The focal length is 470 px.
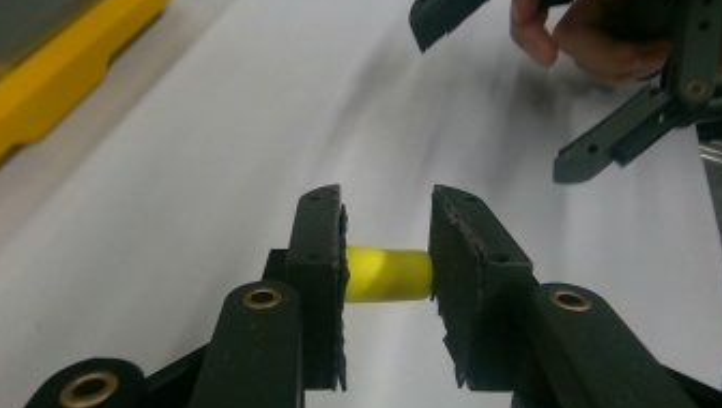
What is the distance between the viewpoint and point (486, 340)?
7.7 centimetres

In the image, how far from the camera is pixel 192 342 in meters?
0.16

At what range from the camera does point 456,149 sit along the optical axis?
0.774 ft

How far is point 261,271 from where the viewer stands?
0.598 feet

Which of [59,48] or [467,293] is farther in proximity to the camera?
[59,48]

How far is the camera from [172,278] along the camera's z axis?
17.5 cm

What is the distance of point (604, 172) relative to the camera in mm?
241

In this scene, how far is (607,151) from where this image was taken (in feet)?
0.50

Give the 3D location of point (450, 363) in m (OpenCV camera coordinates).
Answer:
(0.032, 0.058, 0.171)

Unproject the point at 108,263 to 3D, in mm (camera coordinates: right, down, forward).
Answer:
(-97, 23, 175)

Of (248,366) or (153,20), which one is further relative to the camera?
(153,20)

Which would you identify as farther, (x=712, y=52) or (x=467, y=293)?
(x=712, y=52)

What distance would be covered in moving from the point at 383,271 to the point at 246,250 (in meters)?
0.11

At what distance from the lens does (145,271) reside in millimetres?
175

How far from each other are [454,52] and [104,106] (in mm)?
198

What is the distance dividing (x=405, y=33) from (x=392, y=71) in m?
0.04

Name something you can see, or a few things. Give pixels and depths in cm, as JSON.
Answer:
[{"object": "small yellow cylinder", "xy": [385, 273], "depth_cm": 8.8}]

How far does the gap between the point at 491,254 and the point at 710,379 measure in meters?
0.17
